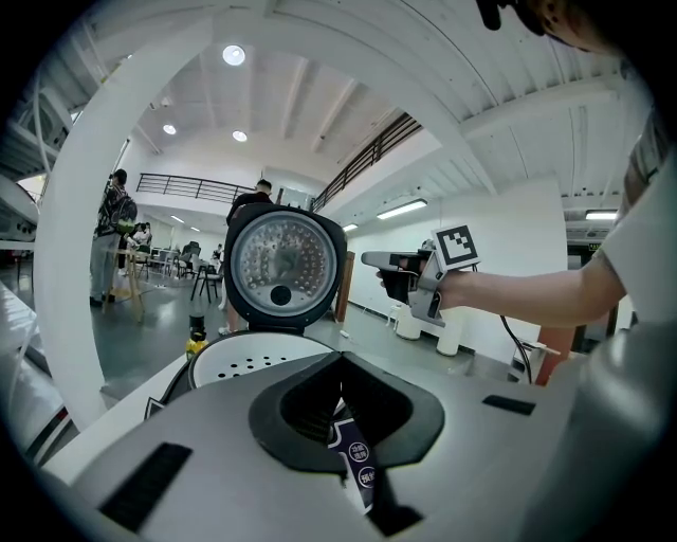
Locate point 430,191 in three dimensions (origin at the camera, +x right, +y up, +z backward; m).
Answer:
(1.677, 1.508, -2.481)

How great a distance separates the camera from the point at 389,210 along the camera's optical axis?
9.777 ft

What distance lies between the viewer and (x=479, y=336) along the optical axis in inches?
69.23

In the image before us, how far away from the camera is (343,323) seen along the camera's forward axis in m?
2.835

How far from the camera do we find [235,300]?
11.80 inches

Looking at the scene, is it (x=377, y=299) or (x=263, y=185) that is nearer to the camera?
(x=263, y=185)

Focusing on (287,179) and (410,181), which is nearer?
(410,181)

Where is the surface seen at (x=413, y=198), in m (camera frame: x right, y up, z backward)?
(1.520, 1.523, -2.876)

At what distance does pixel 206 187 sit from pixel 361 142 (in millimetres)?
6154

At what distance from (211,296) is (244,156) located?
590.2 cm

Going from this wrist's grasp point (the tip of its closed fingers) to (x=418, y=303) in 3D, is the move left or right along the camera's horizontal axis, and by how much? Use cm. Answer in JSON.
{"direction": "right", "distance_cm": 12.2}

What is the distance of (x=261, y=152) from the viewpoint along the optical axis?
532.7 centimetres

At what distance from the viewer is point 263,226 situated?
0.303 meters

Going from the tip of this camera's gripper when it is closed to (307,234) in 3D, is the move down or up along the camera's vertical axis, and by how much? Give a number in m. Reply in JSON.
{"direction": "up", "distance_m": 0.140}

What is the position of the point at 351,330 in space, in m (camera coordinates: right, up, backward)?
(0.228, -0.922, -2.500)

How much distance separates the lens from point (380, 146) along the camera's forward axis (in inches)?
102.57

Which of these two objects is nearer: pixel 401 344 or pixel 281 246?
pixel 281 246

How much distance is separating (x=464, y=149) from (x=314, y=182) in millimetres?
6498

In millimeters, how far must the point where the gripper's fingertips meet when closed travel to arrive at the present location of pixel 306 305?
270

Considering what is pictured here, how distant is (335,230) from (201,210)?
22.615 feet

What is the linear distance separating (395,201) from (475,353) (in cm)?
317.2

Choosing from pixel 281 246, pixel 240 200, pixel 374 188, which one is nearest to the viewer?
pixel 281 246

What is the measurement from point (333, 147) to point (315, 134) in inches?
38.11

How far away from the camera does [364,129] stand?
4.655 meters

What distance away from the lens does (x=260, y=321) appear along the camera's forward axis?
0.325 meters

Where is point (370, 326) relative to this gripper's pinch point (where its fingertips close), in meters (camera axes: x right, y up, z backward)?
(0.603, -0.920, -2.728)

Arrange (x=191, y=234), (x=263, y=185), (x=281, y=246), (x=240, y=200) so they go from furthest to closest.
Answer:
(x=191, y=234) → (x=263, y=185) → (x=240, y=200) → (x=281, y=246)
